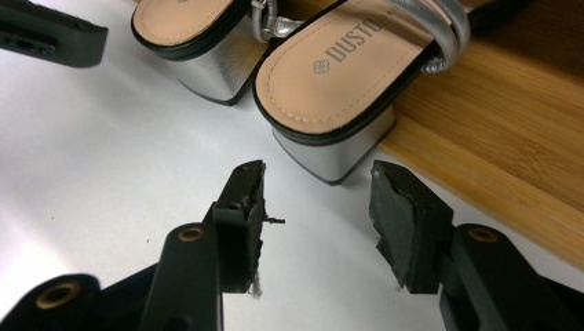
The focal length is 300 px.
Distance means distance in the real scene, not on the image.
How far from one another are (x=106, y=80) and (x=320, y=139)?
20.7 centimetres

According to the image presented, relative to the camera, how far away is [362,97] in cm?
11.2

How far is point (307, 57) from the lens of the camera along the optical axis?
4.79 inches

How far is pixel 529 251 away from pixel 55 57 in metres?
0.230

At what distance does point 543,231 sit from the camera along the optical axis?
0.132 meters

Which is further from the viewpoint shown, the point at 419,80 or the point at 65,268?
the point at 65,268

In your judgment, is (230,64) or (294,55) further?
(230,64)

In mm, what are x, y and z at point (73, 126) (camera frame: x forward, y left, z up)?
(231, 169, 30)

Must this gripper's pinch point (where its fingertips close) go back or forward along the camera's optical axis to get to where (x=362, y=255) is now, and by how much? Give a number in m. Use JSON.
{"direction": "forward", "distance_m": 0.043}

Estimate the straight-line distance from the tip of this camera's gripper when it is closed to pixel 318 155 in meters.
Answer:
0.023

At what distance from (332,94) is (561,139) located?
0.378 ft

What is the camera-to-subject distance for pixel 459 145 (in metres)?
0.150

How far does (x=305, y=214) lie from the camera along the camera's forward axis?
0.168 m

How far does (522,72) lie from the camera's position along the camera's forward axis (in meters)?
0.152

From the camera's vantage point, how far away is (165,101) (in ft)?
0.703

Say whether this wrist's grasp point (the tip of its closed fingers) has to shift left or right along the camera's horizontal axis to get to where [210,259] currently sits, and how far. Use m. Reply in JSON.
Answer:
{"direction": "left", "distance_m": 0.025}

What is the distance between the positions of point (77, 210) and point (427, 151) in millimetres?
230

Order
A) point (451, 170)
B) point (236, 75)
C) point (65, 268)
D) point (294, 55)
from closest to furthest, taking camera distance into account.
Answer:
point (294, 55), point (451, 170), point (236, 75), point (65, 268)

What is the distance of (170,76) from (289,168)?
4.67 inches

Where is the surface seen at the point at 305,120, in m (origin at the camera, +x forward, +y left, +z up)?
(0.113, -0.005, 0.017)

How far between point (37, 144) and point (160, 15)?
0.171 m

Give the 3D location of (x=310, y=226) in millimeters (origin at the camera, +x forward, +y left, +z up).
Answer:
(166, -11, -34)

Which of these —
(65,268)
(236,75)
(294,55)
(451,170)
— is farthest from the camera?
(65,268)

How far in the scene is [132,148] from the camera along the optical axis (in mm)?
211

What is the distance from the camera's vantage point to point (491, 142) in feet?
0.482

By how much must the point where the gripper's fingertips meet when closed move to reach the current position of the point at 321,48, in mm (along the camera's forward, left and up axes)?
(10, -3, 54)

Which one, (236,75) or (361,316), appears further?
(236,75)
